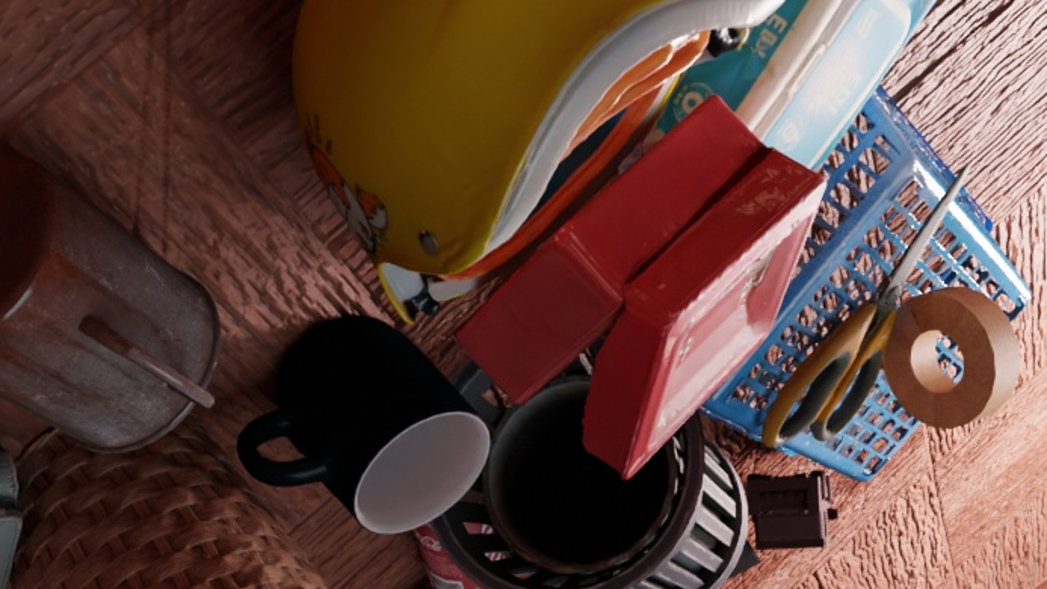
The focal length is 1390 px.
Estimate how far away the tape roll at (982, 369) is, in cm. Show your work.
Edge pixels: (950, 288), (950, 428)
Physical size parallel to the image plane ≈ 9.6 cm
Apparent size = 428 - 288 = 140 px
Distance from the camera = focal length * physical size / apparent size = 1390 * 9.6 / 140 = 95.3 cm
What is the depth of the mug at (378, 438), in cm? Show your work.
Edge pixels: (276, 366), (479, 475)
Physical size parallel to the image plane ≈ 12.3 cm
Apparent size = sqrt((479 - 276)^2 + (475 - 366)^2) = 230 px
Distance from the camera = focal length * physical size / apparent size = 1390 * 12.3 / 230 = 74.3 cm
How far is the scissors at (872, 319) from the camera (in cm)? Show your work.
Edge pixels: (962, 184), (761, 439)
Physical size parallel to the image plane ≈ 21.3 cm
Apparent size = sqrt((962 - 761)^2 + (439 - 184)^2) = 325 px
Distance from the camera = focal length * physical size / apparent size = 1390 * 21.3 / 325 = 91.1 cm
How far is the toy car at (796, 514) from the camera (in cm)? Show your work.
Edge pixels: (749, 511), (836, 511)
Physical size parallel to the image plane ≈ 7.2 cm
Apparent size = 836 - 749 = 87 px
Distance from the camera = focal length * physical size / apparent size = 1390 * 7.2 / 87 = 115.0 cm
